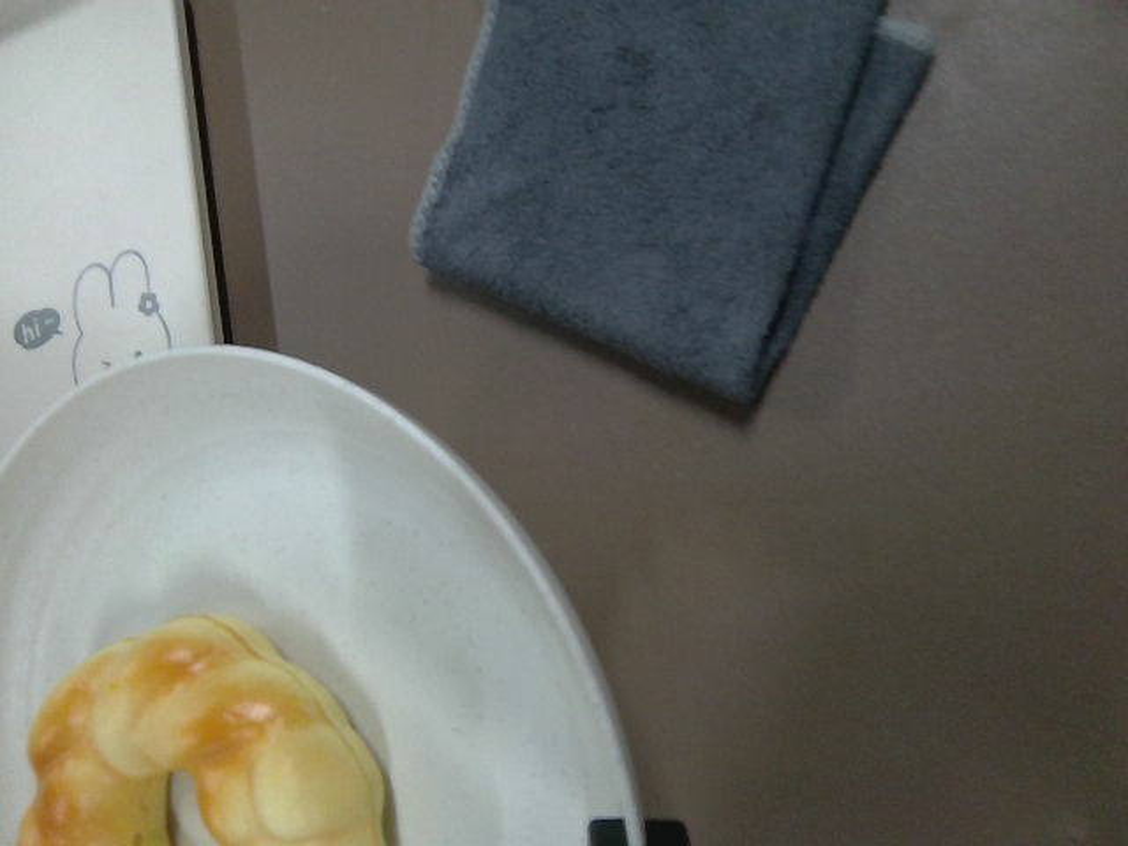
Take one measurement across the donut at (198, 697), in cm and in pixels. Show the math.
Real size ~ 7.9 cm
Edge pixels: (32, 730), (355, 730)
Size in pixels = 355 - 32 = 323 px
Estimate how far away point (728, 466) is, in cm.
25.0
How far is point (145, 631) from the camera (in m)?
0.210
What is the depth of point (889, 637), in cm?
23.3
